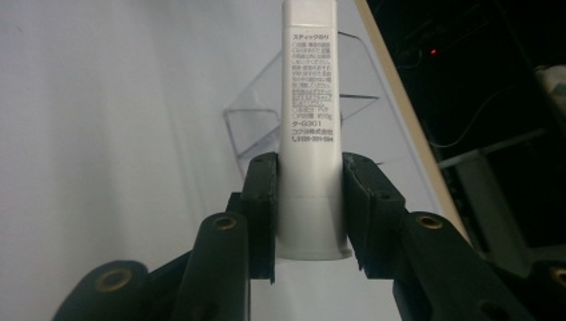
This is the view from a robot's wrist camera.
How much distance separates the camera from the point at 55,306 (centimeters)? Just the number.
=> 13.5
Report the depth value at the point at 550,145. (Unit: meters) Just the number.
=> 1.218
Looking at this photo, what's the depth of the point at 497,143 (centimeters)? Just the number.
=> 134.9
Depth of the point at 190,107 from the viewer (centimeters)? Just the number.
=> 21.7
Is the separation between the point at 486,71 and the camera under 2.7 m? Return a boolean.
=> True
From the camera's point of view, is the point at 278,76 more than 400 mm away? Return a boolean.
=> False
